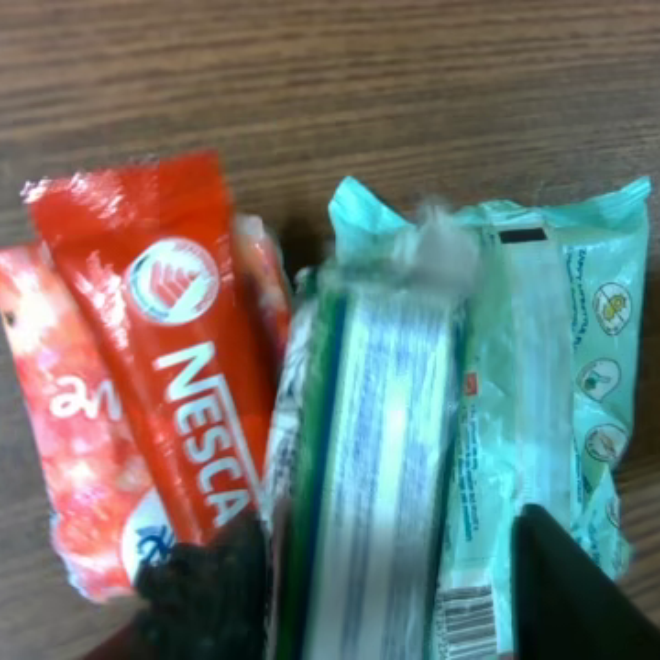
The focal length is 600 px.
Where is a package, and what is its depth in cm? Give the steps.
Position in the image: (131, 220)
Endpoints: (108, 366), (254, 300)
Apparent span = sqrt((254 - 108)^2 + (366 - 300)^2) = 160 px
Real span: about 2.8 cm
Depth = focal length * real span / apparent span = 600 * 2.8 / 160 = 10.5 cm
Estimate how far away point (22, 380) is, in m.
0.111
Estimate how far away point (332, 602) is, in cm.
8.4
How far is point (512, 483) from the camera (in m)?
0.122
